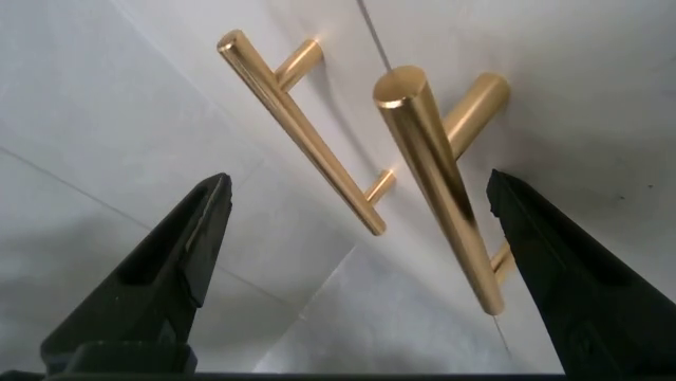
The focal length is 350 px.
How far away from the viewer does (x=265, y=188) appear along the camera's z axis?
2.147ft

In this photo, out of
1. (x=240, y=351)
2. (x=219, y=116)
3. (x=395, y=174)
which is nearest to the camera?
(x=395, y=174)

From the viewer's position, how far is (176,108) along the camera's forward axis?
1.659ft

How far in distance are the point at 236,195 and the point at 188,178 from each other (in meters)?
0.09

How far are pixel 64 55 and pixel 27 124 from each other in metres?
0.10

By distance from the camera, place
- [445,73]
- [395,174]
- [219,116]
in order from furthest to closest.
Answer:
1. [219,116]
2. [395,174]
3. [445,73]

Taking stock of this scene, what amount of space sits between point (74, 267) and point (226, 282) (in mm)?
256

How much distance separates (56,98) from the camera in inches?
16.76

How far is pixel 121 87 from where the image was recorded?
0.46 m

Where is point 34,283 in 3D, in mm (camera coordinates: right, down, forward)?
(-446, 140, 505)

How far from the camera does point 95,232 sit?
1.706 ft

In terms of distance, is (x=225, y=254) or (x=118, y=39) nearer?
(x=118, y=39)

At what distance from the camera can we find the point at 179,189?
1.846 feet

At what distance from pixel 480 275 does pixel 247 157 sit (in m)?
0.52

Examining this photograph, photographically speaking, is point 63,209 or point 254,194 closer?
point 63,209

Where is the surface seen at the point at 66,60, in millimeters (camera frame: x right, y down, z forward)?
(-328, -154, 415)

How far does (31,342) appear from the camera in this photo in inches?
21.33

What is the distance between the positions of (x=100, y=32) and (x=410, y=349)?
72.7cm

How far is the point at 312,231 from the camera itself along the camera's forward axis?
772mm

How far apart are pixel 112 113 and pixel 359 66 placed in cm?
43.2

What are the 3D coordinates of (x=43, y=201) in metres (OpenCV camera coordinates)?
(-0.399, 0.018, 0.467)

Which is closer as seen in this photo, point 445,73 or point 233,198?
point 445,73

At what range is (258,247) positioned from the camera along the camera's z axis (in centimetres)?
70.4
